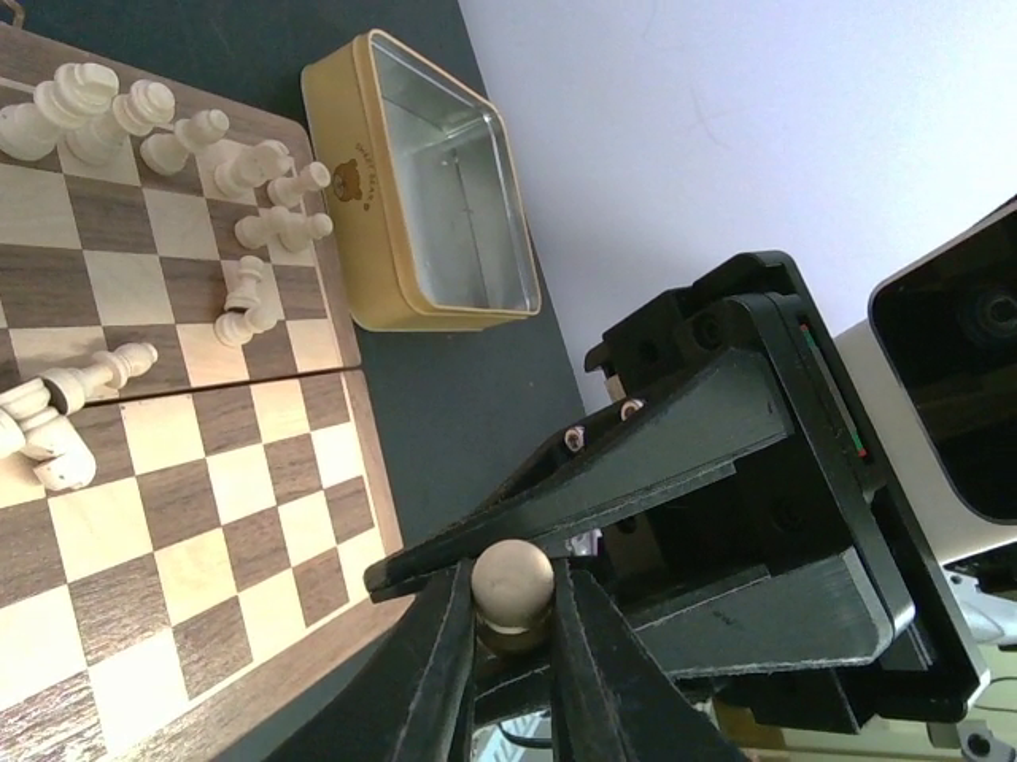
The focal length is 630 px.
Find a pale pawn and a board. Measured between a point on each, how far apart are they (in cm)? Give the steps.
Pale pawn: at (164, 151), depth ≈ 26.1 cm
Board: at (220, 538), depth ≈ 26.1 cm
Offset in the image plane ≈ 16.6 cm
Depth offset = 26.1 - 26.1 = 0.0 cm
Distance = √(offset in the image plane² + depth offset²) = √(16.6² + 0.0²) = 16.6 cm
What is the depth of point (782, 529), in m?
0.123
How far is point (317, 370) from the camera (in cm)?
33.1
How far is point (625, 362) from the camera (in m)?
0.171
